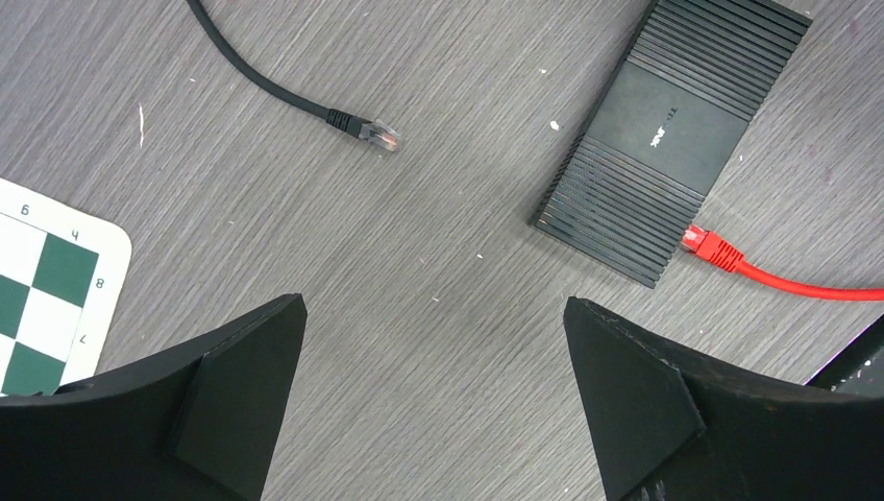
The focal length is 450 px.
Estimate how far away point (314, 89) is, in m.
0.253
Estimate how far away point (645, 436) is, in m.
0.093
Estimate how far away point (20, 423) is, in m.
0.049
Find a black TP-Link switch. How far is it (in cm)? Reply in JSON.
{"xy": [710, 51], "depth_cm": 20.5}
